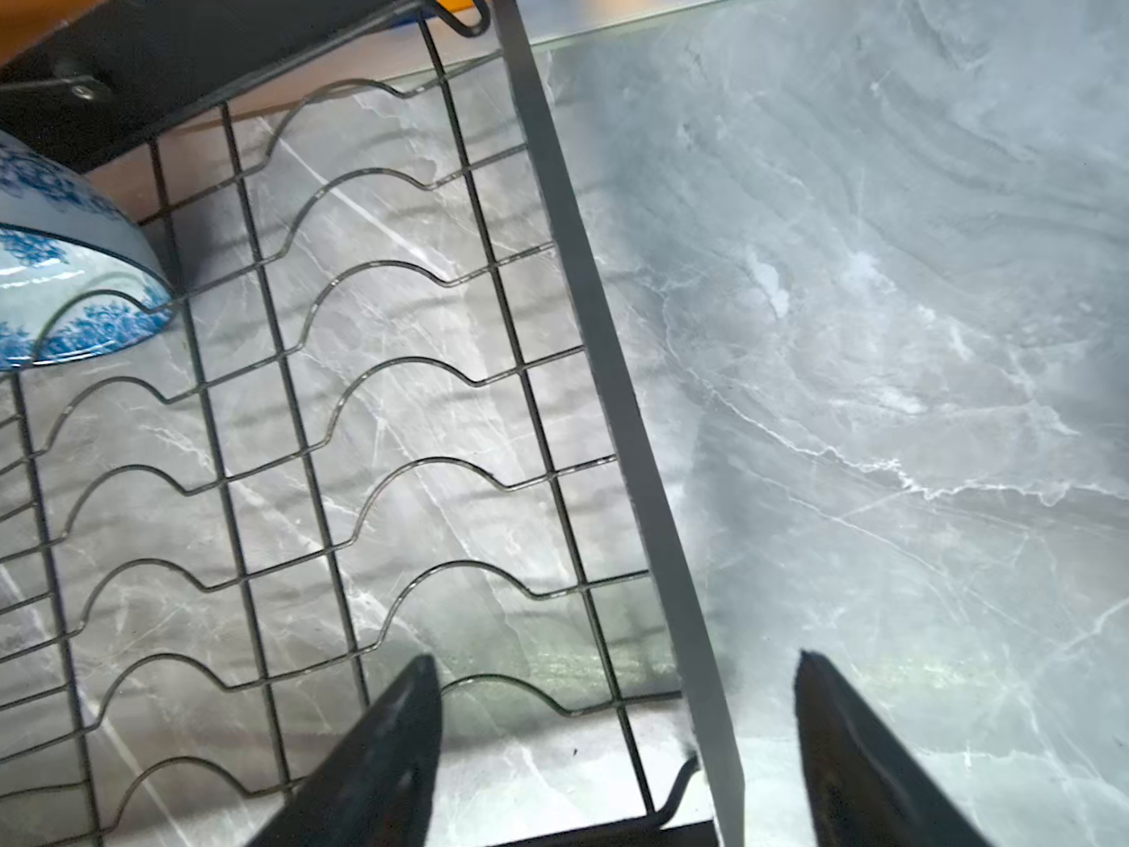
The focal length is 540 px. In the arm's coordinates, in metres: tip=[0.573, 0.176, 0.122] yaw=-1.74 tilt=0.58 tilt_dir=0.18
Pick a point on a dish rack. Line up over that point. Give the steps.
Dish rack: at (46, 816)
Going straight down, the gripper lands at: (675, 547)
Offset right in the picture ≈ -0.277 m
Offset up in the picture ≈ -0.119 m
Picture right, in the arm's axes = (cos(yaw), sin(yaw)) = (cos(-1.74), sin(-1.74)) = (-0.168, -0.986)
Picture up, in the arm's axes = (-sin(yaw), cos(yaw)) = (0.986, -0.168)
Move = offset right × picture right + offset up × picture up = -0.277 × (-0.168, -0.986) + (-0.119) × (0.986, -0.168) = (-0.071, 0.293) m
Goal = tip + move = (0.573, 0.176) + (-0.071, 0.293) = (0.502, 0.469) m
Length of the move = √((-0.071)² + 0.293²) = 0.301 m
Lined up before moving (within 0.02 m)? 0.301 ≥ 0.02, so no
